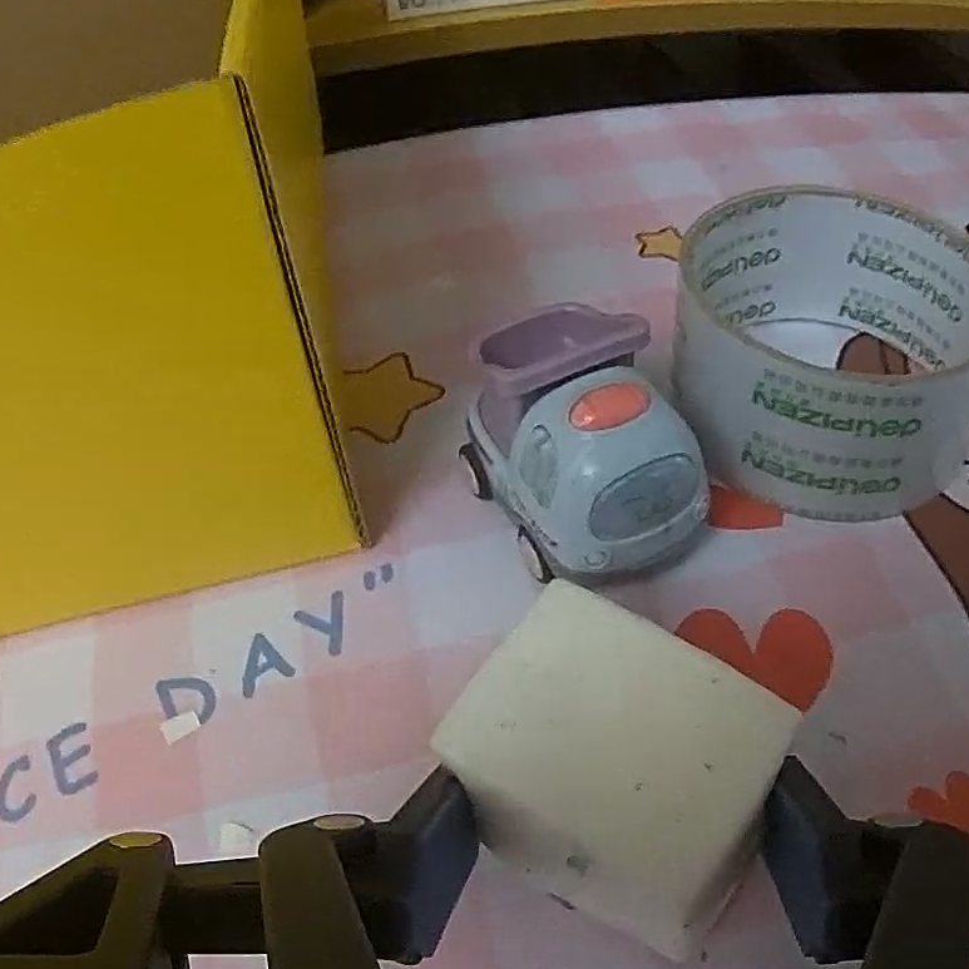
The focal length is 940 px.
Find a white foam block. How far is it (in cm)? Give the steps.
Location: (619, 760)
Edge pixels: (470, 682), (754, 846)
Apparent size = sqrt((754 - 470)^2 + (846 - 682)^2) = 328 px
Real size ≈ 5.1 cm
Depth = focal length * real size / apparent size = 940 * 5.1 / 328 = 14.6 cm
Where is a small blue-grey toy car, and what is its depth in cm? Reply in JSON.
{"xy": [577, 449], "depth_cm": 18.4}
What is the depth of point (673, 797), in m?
0.134
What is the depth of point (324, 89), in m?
0.351
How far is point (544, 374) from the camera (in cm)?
18.7
